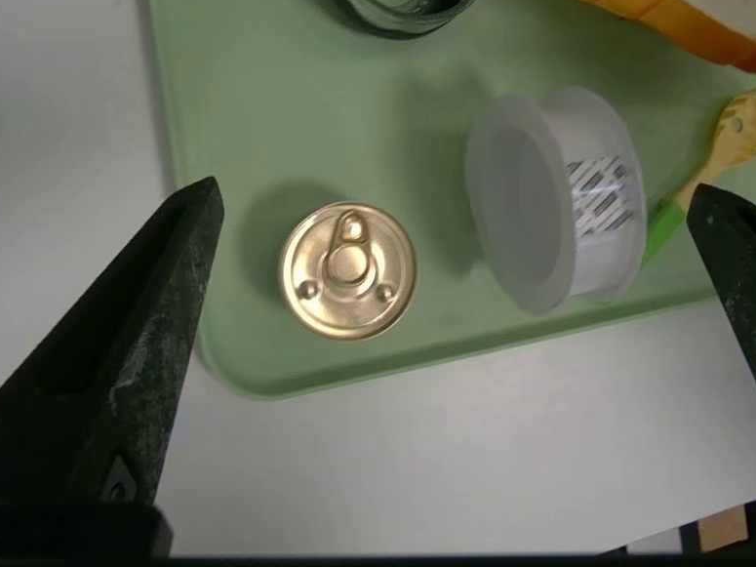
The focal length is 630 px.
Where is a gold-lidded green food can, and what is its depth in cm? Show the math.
Pixel: (349, 256)
Edges: (347, 202), (347, 340)
Span in the image = 340 − 202 = 138 px
True span ≈ 6.4 cm
Distance = focal length × true span ÷ span in the image = 630 × 6.4 ÷ 138 = 29.2 cm
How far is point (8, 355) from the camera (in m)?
0.287
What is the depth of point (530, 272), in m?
0.298
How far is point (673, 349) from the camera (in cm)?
39.3
